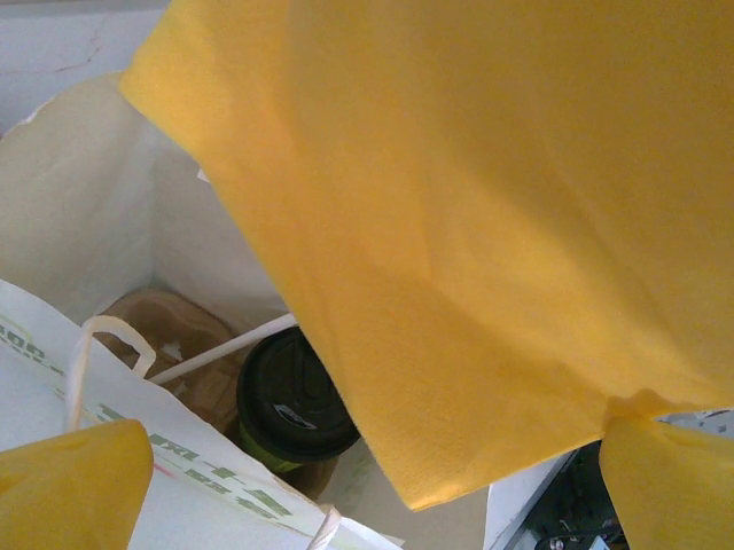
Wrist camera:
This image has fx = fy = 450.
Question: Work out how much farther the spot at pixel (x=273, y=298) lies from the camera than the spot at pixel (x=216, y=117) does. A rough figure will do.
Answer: The spot at pixel (x=273, y=298) is 0.19 metres farther back.

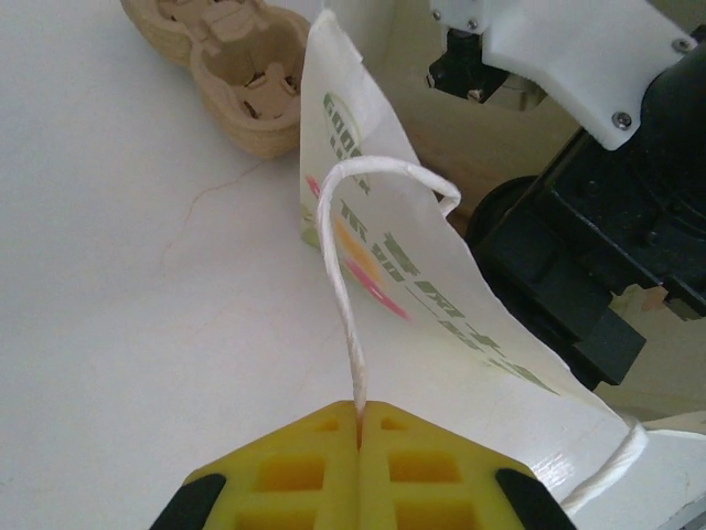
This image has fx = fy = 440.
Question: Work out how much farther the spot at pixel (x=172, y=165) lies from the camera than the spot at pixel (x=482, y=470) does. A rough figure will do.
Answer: The spot at pixel (x=172, y=165) is 0.32 metres farther back.

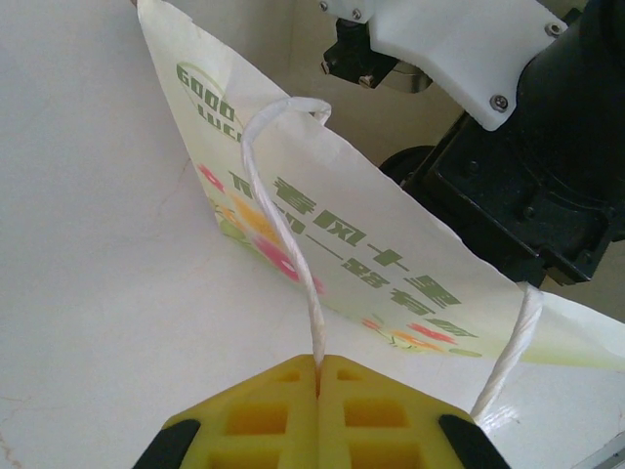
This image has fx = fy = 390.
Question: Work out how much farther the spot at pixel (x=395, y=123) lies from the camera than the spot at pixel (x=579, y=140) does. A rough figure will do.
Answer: The spot at pixel (x=395, y=123) is 0.24 metres farther back.

